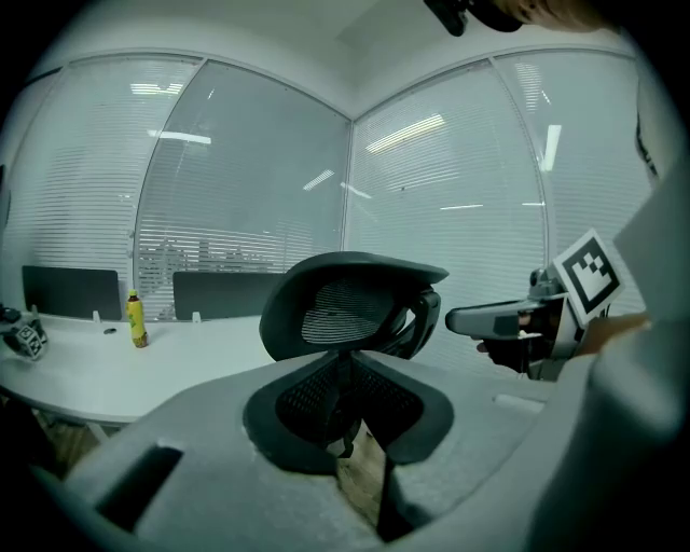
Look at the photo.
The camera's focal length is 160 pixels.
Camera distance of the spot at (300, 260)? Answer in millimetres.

1008 mm.

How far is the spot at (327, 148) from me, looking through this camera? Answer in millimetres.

I'd say 1052 mm.

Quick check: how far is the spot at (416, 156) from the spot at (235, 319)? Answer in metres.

1.344 m

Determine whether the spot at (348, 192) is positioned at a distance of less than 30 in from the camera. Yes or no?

No

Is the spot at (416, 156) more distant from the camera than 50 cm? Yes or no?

Yes

